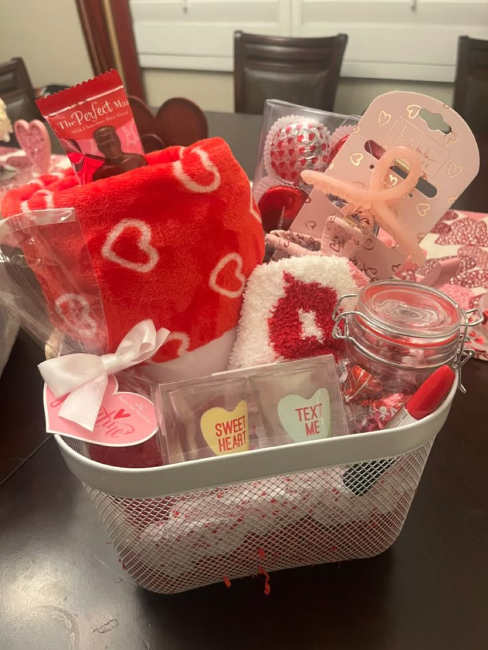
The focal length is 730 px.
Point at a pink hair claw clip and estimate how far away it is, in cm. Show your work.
Location: (374, 200)
Edges: (307, 169), (424, 253)
Apparent size = sqrt((424 - 307)^2 + (253 - 169)^2) = 144 px
True size: about 11.6 cm
Distance = focal length * true size / apparent size = 730 * 11.6 / 144 = 58.8 cm
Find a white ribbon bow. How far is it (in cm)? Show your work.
Location: (97, 372)
Edges: (55, 396), (162, 327)
Apparent size = sqrt((162 - 55)^2 + (396 - 327)^2) = 127 px
True size: about 8.7 cm
Distance = focal length * true size / apparent size = 730 * 8.7 / 127 = 50.0 cm
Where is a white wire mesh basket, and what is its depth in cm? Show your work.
Location: (258, 505)
Edges: (109, 528), (420, 475)
Apparent size = sqrt((420 - 109)^2 + (528 - 475)^2) = 315 px
True size: about 20.5 cm
Distance = focal length * true size / apparent size = 730 * 20.5 / 315 = 47.5 cm
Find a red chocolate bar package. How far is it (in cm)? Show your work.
Location: (96, 126)
Edges: (73, 87), (121, 171)
Apparent size = sqrt((121 - 73)^2 + (171 - 87)^2) = 97 px
True size: about 7.1 cm
Distance = focal length * true size / apparent size = 730 * 7.1 / 97 = 53.4 cm
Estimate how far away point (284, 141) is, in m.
0.702
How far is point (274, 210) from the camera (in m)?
0.688
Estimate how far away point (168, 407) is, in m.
0.492
